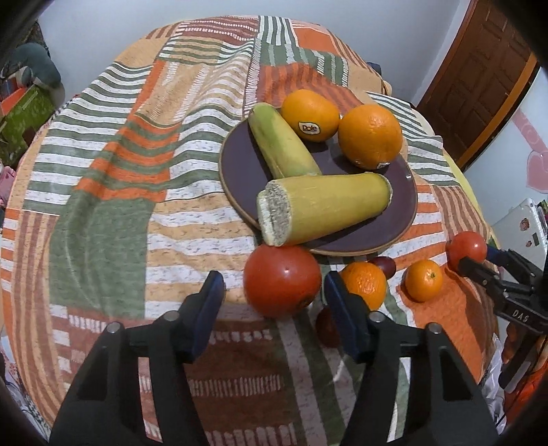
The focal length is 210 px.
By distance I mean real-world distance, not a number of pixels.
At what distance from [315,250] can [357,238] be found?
3.9 centimetres

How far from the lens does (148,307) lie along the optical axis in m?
0.111

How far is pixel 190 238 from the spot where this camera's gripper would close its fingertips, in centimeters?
6.6

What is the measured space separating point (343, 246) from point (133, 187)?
183 millimetres

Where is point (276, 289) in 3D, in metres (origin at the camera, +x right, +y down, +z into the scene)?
(0.001, 0.035, 0.104)

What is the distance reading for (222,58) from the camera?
1.010 feet

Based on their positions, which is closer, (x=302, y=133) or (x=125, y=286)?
(x=125, y=286)

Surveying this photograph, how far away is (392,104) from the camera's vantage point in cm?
30.3

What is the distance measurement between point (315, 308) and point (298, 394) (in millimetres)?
59

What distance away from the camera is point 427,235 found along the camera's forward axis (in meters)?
0.172

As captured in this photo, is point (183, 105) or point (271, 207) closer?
point (271, 207)

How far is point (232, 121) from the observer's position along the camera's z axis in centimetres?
21.5

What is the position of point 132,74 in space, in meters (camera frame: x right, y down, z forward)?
(-0.243, -0.249, 0.231)

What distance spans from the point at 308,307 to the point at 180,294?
8.4 cm

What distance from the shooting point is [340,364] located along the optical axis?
0.101 meters

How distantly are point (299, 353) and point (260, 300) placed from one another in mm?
41

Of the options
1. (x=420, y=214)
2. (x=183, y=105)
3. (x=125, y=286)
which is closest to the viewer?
(x=125, y=286)

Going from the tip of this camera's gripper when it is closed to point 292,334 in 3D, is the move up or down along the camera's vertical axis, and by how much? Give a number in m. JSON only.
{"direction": "down", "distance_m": 0.034}

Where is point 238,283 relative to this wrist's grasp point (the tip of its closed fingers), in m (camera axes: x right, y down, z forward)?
(-0.024, 0.005, 0.001)

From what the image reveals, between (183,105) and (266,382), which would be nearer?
(266,382)

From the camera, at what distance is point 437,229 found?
0.182 metres

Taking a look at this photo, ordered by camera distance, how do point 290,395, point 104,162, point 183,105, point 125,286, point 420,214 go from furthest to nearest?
1. point 183,105
2. point 420,214
3. point 104,162
4. point 125,286
5. point 290,395

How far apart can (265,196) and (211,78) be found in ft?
0.886

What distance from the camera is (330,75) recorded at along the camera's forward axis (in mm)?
340

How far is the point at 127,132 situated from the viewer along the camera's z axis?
0.170 metres

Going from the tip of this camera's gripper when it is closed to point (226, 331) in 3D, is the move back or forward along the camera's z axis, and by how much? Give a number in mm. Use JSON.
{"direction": "back", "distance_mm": 20}

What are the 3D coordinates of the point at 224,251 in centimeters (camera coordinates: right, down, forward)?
(-3.4, 2.1, 14.1)
